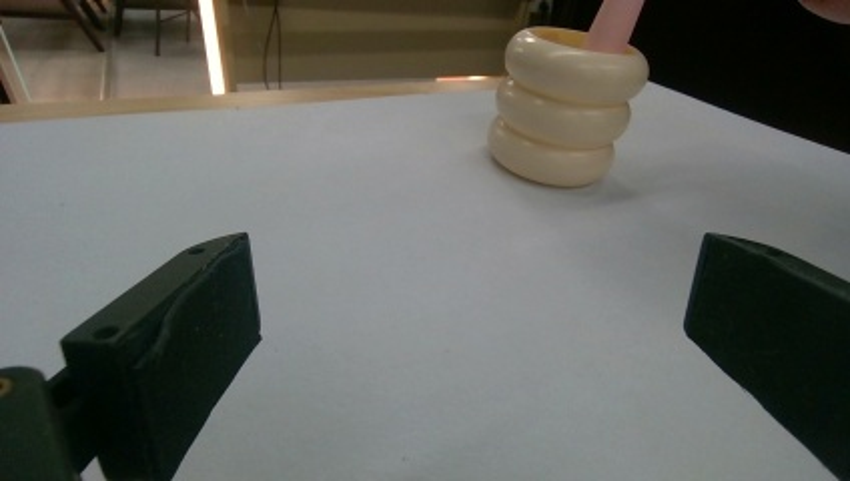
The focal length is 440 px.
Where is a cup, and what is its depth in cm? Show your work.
Pixel: (564, 93)
Edge pixels: (498, 88), (626, 127)
Size in pixels = √((626 − 498)² + (127 − 88)²) = 134 px
Physical size ≈ 9.8 cm
Distance from the camera = focal length × physical size ÷ size in pixels = 440 × 9.8 ÷ 134 = 32.2 cm
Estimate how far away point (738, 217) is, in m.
0.34
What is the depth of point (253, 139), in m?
0.34
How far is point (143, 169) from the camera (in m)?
0.29
